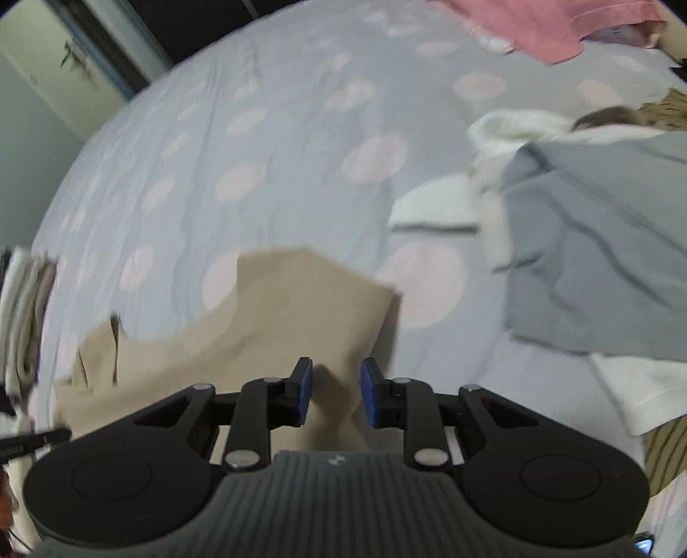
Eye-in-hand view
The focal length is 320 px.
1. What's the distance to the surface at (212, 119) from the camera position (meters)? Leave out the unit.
0.515
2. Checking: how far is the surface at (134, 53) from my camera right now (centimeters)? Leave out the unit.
148.8
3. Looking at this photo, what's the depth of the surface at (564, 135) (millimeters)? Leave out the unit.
196
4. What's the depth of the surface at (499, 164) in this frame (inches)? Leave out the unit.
8.7
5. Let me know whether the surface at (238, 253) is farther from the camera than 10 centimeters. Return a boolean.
True
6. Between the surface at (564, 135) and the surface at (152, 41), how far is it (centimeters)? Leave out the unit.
263.0
